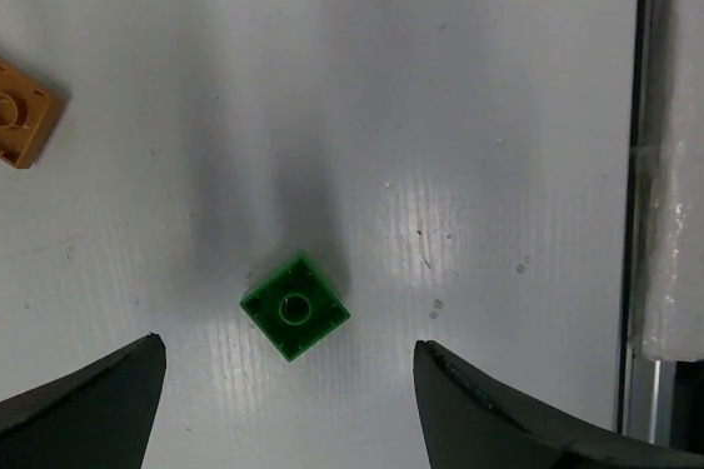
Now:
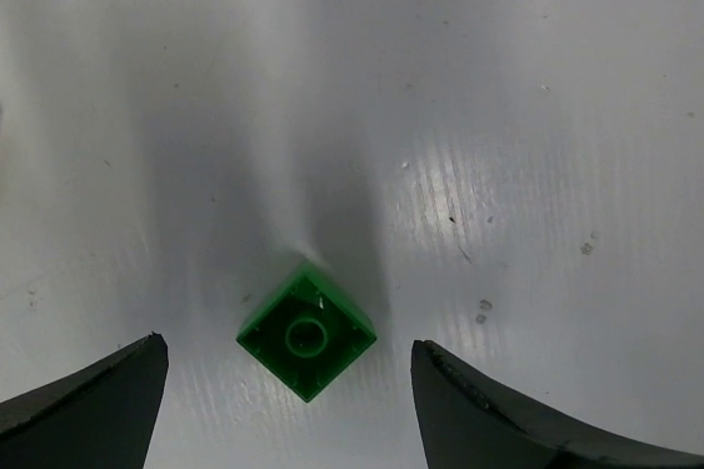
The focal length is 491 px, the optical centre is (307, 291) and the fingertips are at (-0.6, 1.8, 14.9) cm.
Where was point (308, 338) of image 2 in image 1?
[296, 310]
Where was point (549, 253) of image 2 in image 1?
[492, 268]
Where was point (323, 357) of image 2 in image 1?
[306, 326]
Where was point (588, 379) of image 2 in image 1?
[513, 374]
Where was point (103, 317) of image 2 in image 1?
[128, 276]
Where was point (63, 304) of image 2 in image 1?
[95, 261]
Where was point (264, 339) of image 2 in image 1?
[262, 306]
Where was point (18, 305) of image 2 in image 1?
[56, 257]
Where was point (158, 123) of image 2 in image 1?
[199, 125]
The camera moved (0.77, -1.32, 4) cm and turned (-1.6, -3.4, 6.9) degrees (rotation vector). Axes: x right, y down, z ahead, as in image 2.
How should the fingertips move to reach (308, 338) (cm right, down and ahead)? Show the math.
Same point in image 1: (296, 310)
Lens distortion: small
With the camera's turn undone = (296, 310) rotated by (1.6, 3.4, -6.9) degrees = (327, 296)
Shift in y = 296 − 338 = -42 px
Pixels from centre = 296 − 291 = 5 px
Depth = (focal length × move down − pixels from centre × move ahead) ÷ shift = (491 × (-1.32) − 5 × 4) ÷ (-42) = (-648.12 − 20) ÷ (-42) = -668.12 ÷ (-42) = 15.9 cm
Right of the camera = (x − centre x) × depth ÷ focal length = (308 − 307) × 15.9 ÷ 491 = 0.0 cm
Down from the camera = (y − centre y) × depth ÷ focal length = (338 − 291) × 15.9 ÷ 491 = 1.5 cm
From the fingertips = (right, down, depth) − fingertips = (0.0, 1.5, 15.9) − (-0.6, 1.8, 14.9) = (0.6, -0.3, 1.0) cm
If I closed now, would that point be between the fingertips? maybe
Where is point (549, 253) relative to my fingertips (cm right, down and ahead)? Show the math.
Same point in image 1: (492, 268)
Lens distortion: small
With the camera's turn undone = (492, 268) rotated by (1.6, 3.4, -6.9) degrees = (521, 229)
Shift in x = 521 − 549 = -28 px
Pixels from centre = 521 − 307 = 214 px
Depth = (focal length × move right − pixels from centre × move ahead) ÷ shift = (491 × 0.77 − 214 × 4) ÷ (-28) = (378.07 − 856) ÷ (-28) = -477.93 ÷ (-28) = 17.1 cm
Right of the camera = (x − centre x) × depth ÷ focal length = (549 − 307) × 17.1 ÷ 491 = 8.4 cm
Down from the camera = (y − centre y) × depth ÷ focal length = (253 − 291) × 17.1 ÷ 491 = -1.3 cm
From the fingertips = (right, down, depth) − fingertips = (8.4, -1.3, 17.1) − (-0.6, 1.8, 14.9) = (9.0, -3.1, 2.2) cm
If I closed now, would that point be between the fingertips? no
